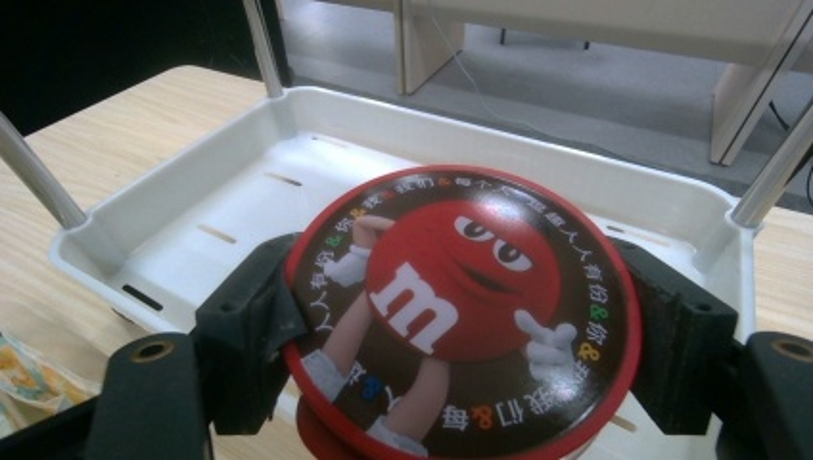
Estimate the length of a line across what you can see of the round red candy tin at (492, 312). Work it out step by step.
Real size ≈ 6.1 cm
Edges: (301, 312), (637, 312)
Apparent size = 637 - 301 = 336 px
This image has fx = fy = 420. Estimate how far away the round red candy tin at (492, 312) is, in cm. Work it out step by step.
Depth = focal length · real size / apparent size = 420 · 6.1 / 336 = 7.6 cm
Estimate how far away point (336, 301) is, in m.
0.08
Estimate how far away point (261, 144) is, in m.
0.33
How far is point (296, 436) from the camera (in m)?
0.21
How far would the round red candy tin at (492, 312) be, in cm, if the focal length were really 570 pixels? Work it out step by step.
Depth = focal length · real size / apparent size = 570 · 6.1 / 336 = 10.3 cm
